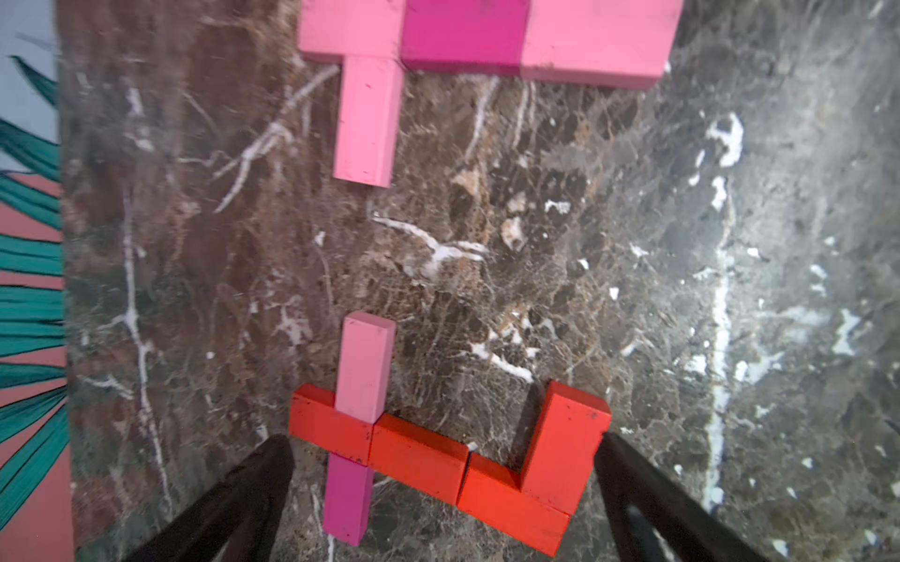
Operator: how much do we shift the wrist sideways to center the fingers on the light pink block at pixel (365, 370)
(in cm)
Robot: left by 4.7 cm
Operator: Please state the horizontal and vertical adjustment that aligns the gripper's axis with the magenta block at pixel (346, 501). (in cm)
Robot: left by 6.5 cm, down by 13.9 cm
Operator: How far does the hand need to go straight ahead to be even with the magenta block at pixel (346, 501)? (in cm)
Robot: 6.3 cm
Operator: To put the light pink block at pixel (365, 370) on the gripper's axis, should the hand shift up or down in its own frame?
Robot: down
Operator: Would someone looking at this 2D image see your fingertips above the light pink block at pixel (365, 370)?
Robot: no
